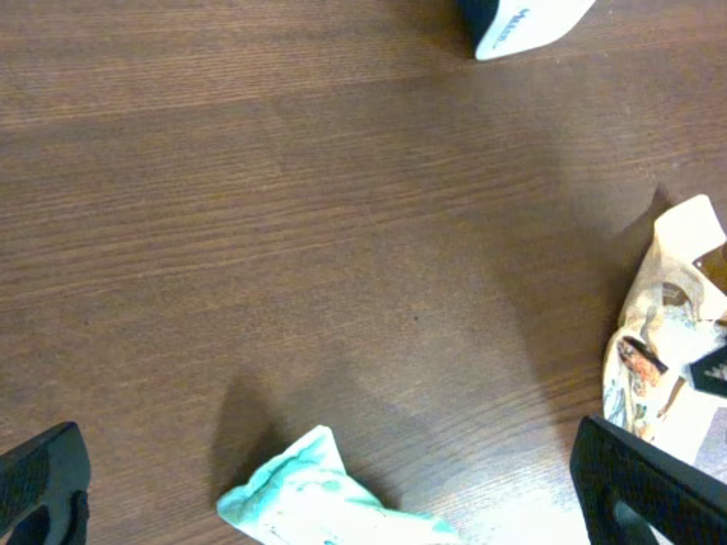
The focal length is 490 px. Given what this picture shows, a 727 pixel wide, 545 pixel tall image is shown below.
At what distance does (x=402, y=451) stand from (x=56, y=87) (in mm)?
311

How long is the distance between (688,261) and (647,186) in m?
0.066

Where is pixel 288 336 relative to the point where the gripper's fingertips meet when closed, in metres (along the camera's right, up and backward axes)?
(-0.040, -0.007, -0.212)

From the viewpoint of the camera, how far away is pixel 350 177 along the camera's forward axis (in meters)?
0.332

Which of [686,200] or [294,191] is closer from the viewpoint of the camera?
[294,191]

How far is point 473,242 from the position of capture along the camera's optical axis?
1.161 ft

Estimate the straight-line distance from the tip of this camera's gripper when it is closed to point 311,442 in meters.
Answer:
0.183

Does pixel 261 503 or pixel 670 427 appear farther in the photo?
pixel 670 427

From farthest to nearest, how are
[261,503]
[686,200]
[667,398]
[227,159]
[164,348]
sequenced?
[686,200]
[667,398]
[227,159]
[164,348]
[261,503]

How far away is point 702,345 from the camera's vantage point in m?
0.344

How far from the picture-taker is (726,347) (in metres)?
0.299

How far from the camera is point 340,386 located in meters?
0.313

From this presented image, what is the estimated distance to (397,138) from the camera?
0.346 m

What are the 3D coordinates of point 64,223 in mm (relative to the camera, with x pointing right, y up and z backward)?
(-175, 29, -275)

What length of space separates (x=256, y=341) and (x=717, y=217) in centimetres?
39.2

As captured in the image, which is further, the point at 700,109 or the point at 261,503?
the point at 700,109

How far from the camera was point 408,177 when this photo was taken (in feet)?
1.131

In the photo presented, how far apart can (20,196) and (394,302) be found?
0.235 meters

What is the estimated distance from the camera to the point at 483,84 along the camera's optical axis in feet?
1.223

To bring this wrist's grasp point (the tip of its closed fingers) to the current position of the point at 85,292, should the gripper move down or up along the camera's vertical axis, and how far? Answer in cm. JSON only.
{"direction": "up", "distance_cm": 2.2}

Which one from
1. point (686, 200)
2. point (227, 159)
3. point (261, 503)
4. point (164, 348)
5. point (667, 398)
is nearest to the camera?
point (261, 503)

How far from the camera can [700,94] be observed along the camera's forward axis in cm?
43.7

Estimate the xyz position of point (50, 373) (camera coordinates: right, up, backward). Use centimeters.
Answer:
(-17.6, -5.7, -26.4)

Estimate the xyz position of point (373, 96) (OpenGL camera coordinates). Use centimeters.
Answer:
(0.6, 12.3, -34.4)

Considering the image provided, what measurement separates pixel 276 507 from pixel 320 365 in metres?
0.086

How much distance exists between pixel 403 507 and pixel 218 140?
263 mm

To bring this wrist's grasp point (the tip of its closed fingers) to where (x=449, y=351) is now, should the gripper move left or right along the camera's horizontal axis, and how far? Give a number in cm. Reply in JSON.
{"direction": "right", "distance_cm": 6.4}
